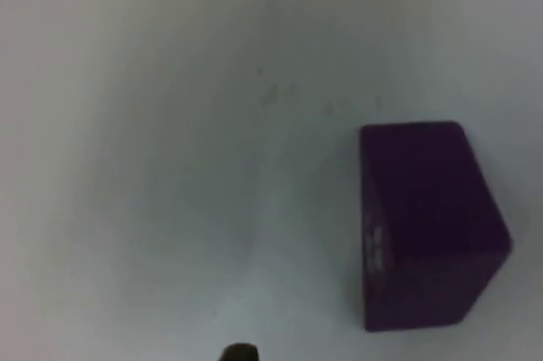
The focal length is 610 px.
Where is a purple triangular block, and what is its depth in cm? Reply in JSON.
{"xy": [427, 229], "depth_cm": 14.1}
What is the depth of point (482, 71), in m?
0.17
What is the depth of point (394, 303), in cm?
15.3
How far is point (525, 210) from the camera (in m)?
0.18
